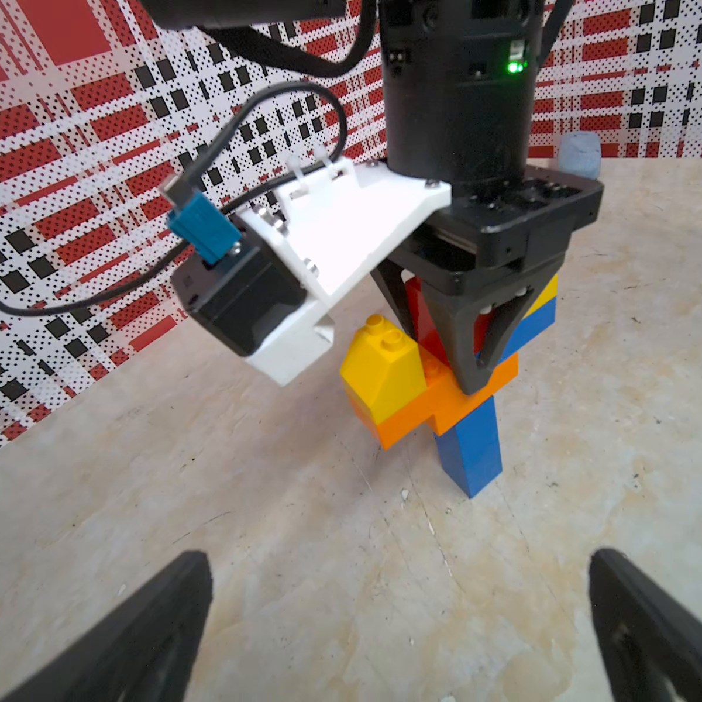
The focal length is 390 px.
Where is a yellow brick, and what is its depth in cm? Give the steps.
Pixel: (383, 371)
Edges: (354, 401), (411, 338)
Size in the image = √((411 - 354)² + (401 - 338)²) = 85 px
True size ≈ 3.8 cm
Distance from the camera = focal length × true size / size in the image = 390 × 3.8 / 85 = 17.4 cm
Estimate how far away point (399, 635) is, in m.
0.229
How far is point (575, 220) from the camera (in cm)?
14.4
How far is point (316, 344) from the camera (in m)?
0.141
